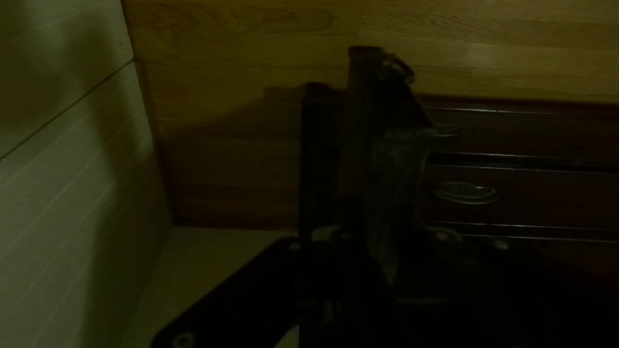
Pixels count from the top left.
What is the distance between the surface at (x=141, y=216) and the surface at (x=201, y=239), measured point to point? Reply in plain English.
Answer:
Looks like 25.0 centimeters.
Which one is closer to the lens, the surface at (x=601, y=201) or the surface at (x=152, y=183), in this image? Reply in plain English.
Answer:
The surface at (x=601, y=201) is in front.
Give the 3D distance separating the surface at (x=204, y=215) and the surface at (x=152, y=183). Reply in plain English.
Answer:
About 22.7 centimeters.
